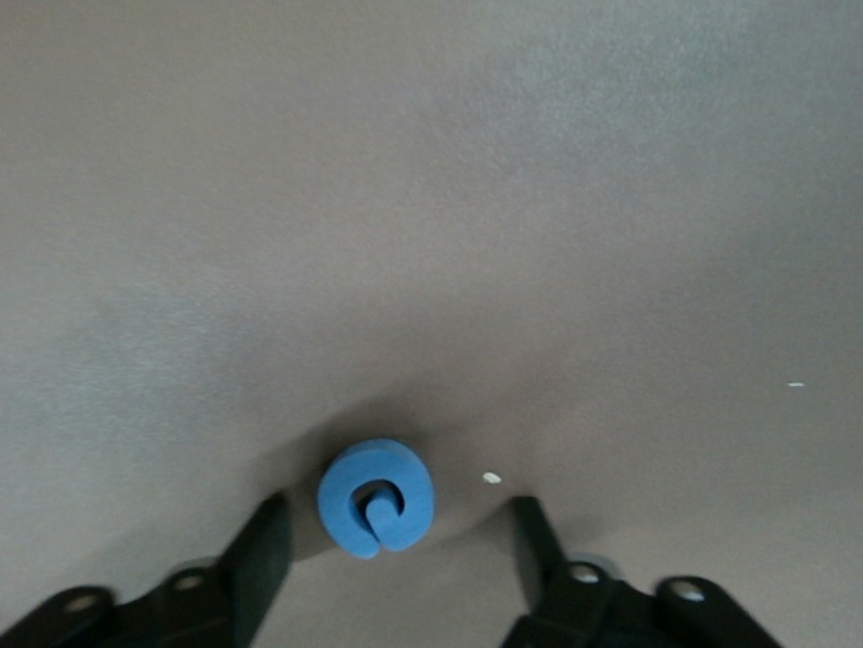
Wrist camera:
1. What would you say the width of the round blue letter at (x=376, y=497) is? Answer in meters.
roughly 0.031 meters
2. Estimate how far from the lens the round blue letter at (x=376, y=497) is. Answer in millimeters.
roughly 139 millimeters
